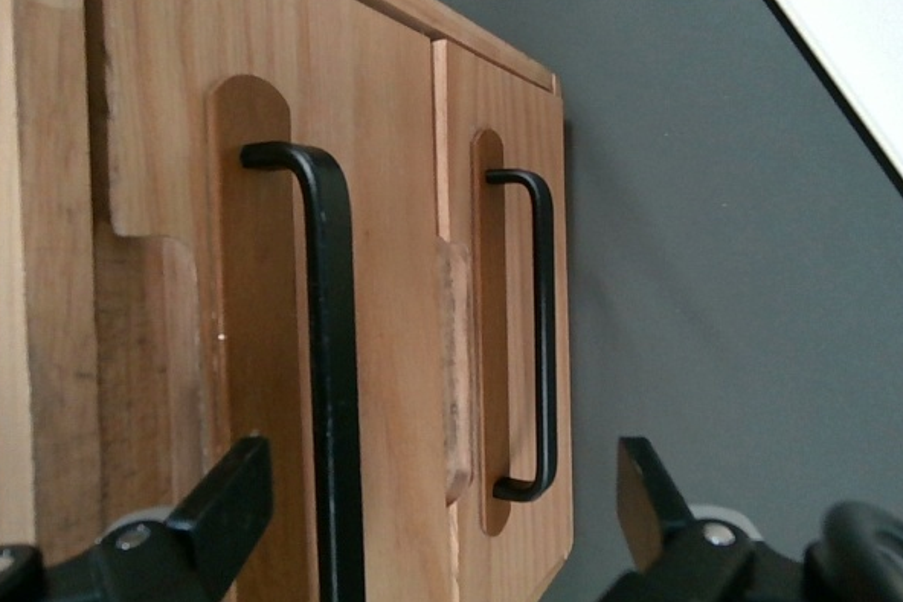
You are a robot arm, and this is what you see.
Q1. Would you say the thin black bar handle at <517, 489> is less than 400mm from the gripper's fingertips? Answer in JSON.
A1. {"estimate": true}

